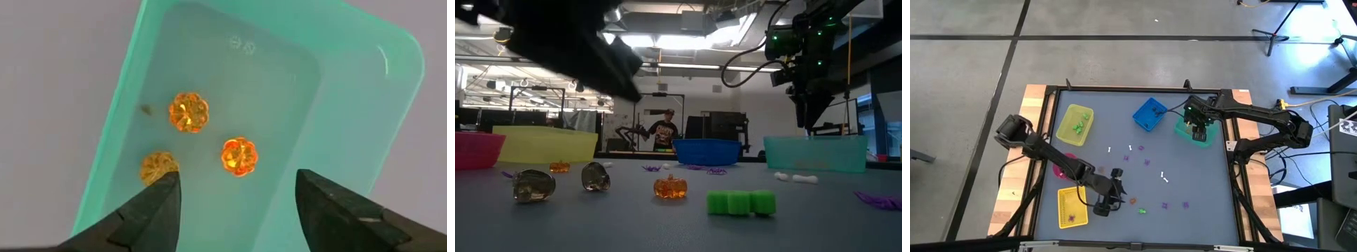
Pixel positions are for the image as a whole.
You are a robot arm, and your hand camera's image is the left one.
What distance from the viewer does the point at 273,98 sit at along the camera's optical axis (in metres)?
0.197

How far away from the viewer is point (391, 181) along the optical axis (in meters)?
0.229

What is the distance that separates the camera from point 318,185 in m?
0.091

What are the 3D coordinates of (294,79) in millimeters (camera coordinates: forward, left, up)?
(198, -45, 29)

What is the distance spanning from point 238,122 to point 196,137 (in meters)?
0.028

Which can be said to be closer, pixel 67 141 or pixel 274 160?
pixel 67 141

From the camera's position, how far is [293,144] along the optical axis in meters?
0.206

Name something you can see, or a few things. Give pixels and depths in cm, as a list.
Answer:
- teal bin (285, 110): 20.0 cm

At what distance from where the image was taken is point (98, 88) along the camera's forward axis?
0.563ft

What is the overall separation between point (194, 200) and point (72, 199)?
0.074 metres

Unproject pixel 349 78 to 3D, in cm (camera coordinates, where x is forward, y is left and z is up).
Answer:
(18.7, -7.5, 2.8)

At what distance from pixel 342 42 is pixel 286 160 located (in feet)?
0.261

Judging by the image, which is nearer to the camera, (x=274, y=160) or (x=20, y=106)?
(x=20, y=106)

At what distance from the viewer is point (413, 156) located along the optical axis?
23.0cm

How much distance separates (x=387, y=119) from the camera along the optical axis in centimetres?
15.3

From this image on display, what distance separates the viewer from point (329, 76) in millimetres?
200

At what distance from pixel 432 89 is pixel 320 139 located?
0.094 meters
